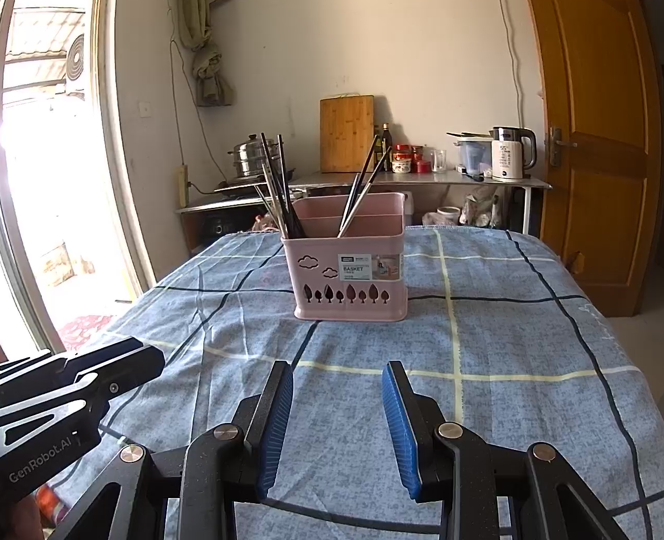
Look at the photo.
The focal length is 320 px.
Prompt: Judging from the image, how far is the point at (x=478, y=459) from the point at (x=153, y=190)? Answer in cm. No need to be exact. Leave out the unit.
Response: 173

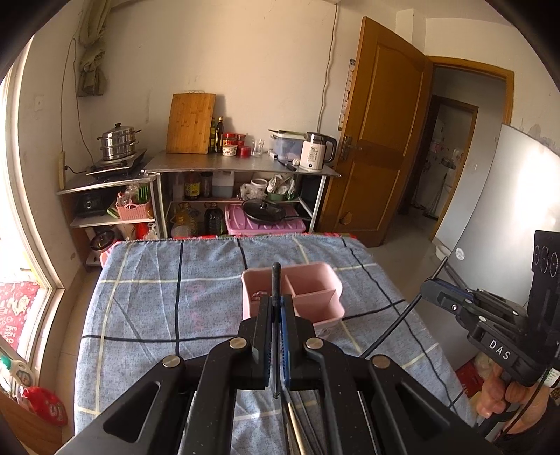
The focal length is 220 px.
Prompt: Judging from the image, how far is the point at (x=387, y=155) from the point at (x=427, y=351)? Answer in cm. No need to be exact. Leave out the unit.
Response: 152

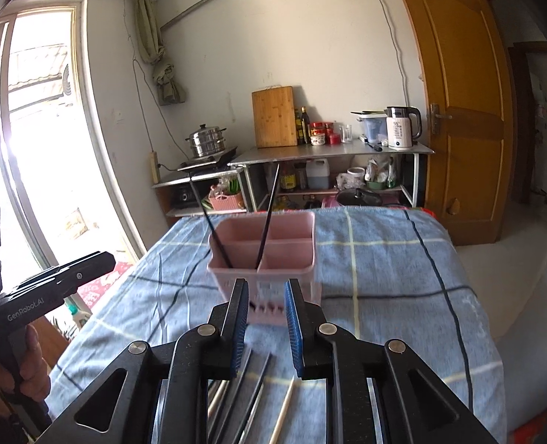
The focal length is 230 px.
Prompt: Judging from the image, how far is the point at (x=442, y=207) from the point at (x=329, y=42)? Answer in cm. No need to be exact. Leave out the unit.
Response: 136

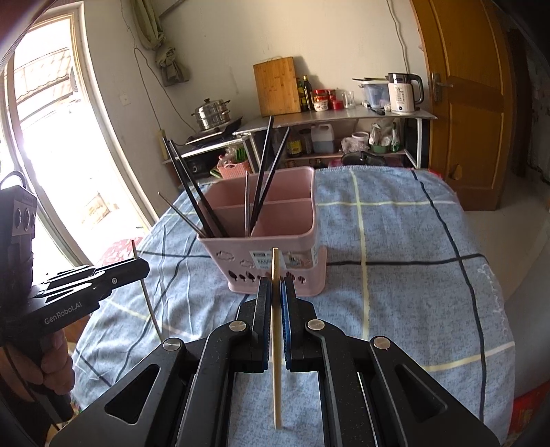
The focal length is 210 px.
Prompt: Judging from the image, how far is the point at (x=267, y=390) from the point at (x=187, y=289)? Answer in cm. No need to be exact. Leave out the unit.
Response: 22

